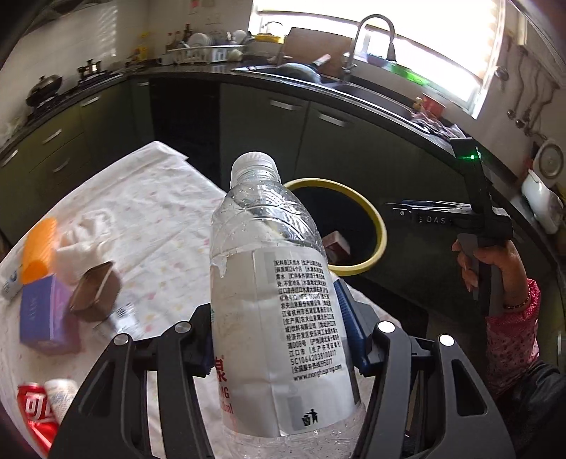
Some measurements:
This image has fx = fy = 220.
depth of pixel column 239, row 315: 7.1 cm
camera-nearest of pixel column 446, row 251 and pixel column 426, row 325: pixel column 446, row 251
lens-to-pixel column 195, row 159 distance: 111.1 cm
